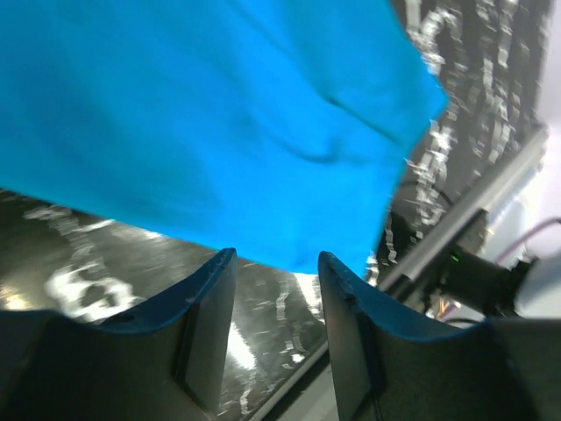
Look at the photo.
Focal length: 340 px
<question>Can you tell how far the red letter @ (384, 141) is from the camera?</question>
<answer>I don't see the red letter anywhere in the frame.</answer>
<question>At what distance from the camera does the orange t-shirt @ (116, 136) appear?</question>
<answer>I can't see the orange t-shirt here.</answer>
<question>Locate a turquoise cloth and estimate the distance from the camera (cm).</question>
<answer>(219, 114), 18.0 centimeters</answer>
